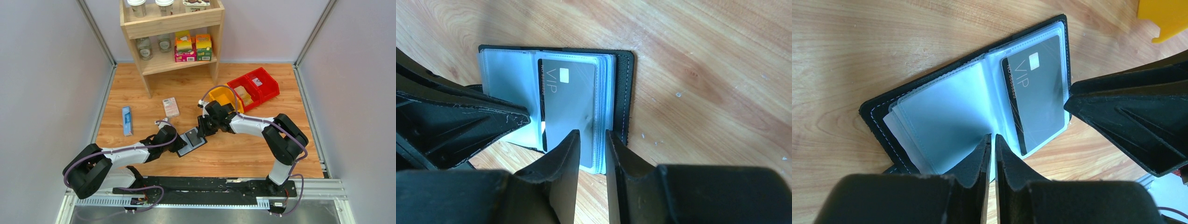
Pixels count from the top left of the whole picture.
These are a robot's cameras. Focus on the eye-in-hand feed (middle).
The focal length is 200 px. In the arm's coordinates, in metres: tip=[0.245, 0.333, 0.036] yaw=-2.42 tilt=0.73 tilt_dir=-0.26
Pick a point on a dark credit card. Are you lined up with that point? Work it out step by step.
Dark credit card: pixel (567, 105)
Going straight down, the gripper lands at: (588, 132)
Gap right in the picture ≈ -0.020 m
Gap up in the picture ≈ 0.019 m
Picture right, in the arm's axes = (cos(yaw), sin(yaw)) = (cos(-2.42), sin(-2.42)) = (-0.751, -0.661)
Picture up, in the arm's axes = (-sin(yaw), cos(yaw)) = (0.661, -0.751)
Move = gap right · picture right + gap up · picture up = -0.020 · (-0.751, -0.661) + 0.019 · (0.661, -0.751) = (0.028, -0.001) m
Target = tip + move = (0.245, 0.333) + (0.028, -0.001) = (0.273, 0.332) m
Distance to move = √(0.028² + (-0.001)²) = 0.028 m
Lined up (within 0.02 m)? 0.028 ≥ 0.02, so no
